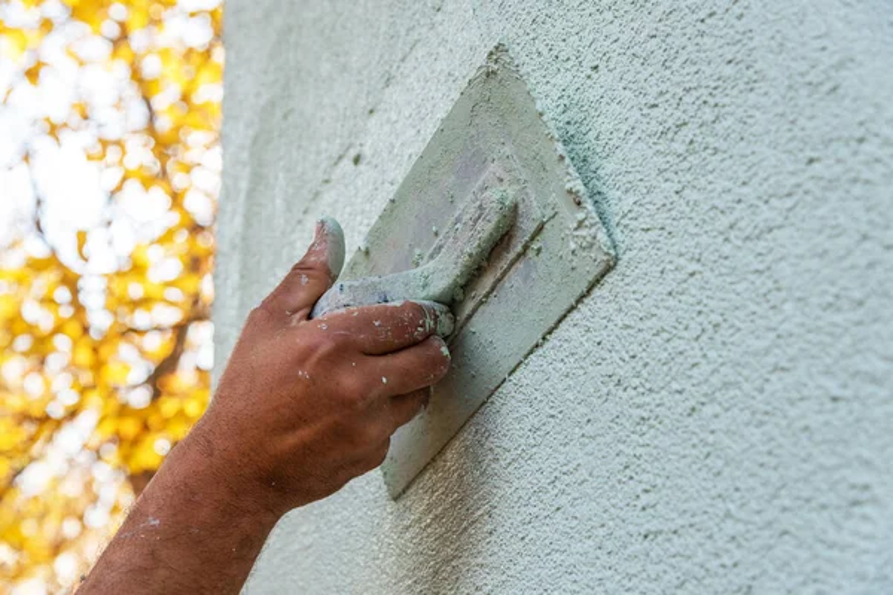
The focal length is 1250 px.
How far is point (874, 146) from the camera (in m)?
0.505
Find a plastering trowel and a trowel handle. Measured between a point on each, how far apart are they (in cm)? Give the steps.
Plastering trowel: at (478, 252), depth ~ 67.1 cm
Trowel handle: at (441, 262), depth ~ 69.1 cm
Difference across the image ~ 2.1 cm
Depth difference = 69.1 - 67.1 = 2.0 cm
Distance = sqrt(difference across the image**2 + depth difference**2) = sqrt(2.1**2 + 2.0**2) = 2.9 cm
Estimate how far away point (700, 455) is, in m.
0.547
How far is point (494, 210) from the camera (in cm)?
66.2
